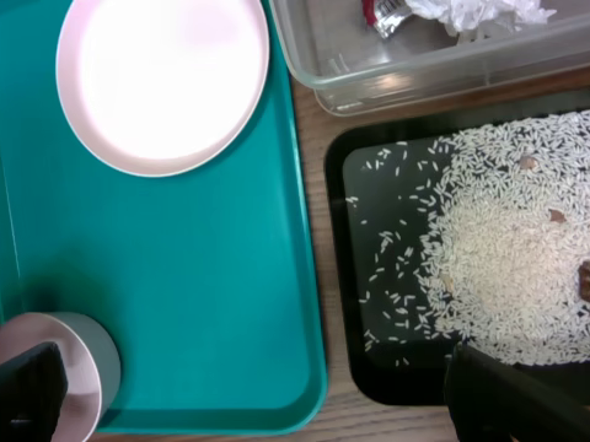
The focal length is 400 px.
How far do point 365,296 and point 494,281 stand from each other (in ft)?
0.290

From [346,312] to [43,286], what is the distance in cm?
28.1

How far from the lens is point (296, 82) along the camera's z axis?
12.22 inches

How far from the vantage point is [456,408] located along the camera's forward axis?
9.5 centimetres

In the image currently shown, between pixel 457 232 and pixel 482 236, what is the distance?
0.052ft

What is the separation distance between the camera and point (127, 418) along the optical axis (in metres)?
0.343

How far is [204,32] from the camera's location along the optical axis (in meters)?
0.319

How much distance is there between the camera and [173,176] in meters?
0.330

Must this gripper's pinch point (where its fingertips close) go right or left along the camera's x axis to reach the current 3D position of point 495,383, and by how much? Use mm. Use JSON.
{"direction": "right", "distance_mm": 48}

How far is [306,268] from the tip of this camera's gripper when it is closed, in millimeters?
210

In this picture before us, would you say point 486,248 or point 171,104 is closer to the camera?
point 486,248

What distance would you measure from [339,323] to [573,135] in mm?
204

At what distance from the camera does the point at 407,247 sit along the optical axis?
0.991ft

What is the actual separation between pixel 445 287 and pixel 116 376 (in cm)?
28.0

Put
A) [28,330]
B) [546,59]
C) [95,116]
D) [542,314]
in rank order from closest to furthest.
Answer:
[546,59], [542,314], [28,330], [95,116]

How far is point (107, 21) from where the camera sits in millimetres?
331

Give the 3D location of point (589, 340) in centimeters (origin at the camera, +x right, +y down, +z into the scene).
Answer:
(19.4, 8.0, 28.5)

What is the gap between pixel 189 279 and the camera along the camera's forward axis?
33.2 centimetres

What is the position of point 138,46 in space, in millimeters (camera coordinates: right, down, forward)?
(-135, -151, 328)

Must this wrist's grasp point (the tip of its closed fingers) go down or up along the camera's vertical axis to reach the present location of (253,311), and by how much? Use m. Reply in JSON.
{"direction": "down", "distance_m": 0.039}

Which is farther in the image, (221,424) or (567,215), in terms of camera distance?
(221,424)

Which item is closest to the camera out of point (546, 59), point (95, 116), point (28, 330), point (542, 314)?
point (546, 59)

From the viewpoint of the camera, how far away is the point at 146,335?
341mm

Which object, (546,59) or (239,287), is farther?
(239,287)

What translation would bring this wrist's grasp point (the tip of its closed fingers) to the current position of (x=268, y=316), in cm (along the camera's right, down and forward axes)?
(-1.2, 4.2, 22.8)

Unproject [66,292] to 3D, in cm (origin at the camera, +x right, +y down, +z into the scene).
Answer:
(-21.4, 6.8, 35.3)

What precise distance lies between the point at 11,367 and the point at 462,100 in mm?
299
